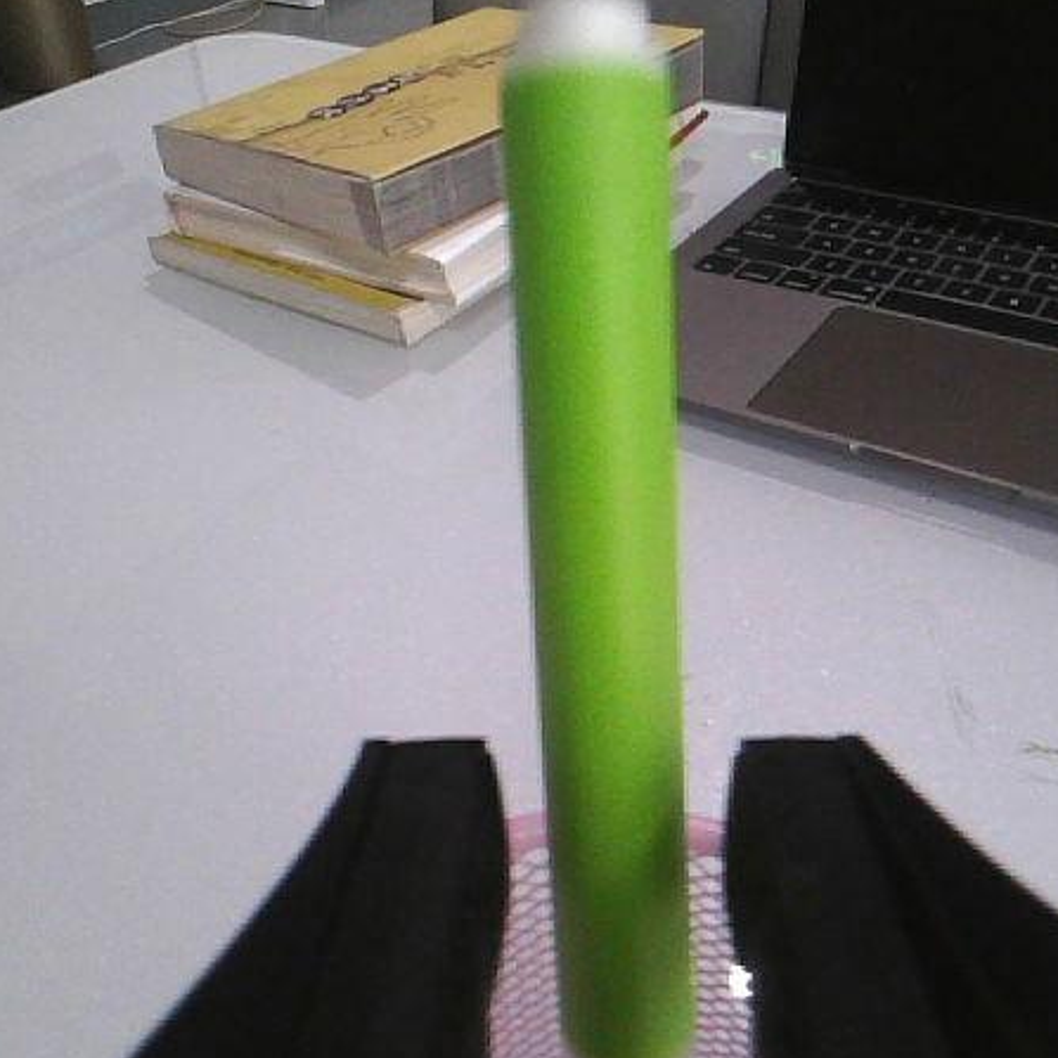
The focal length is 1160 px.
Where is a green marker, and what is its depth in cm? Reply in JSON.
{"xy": [585, 79], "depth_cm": 9.1}
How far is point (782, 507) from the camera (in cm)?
37.6
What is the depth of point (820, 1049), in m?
0.078
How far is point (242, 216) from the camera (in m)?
0.500
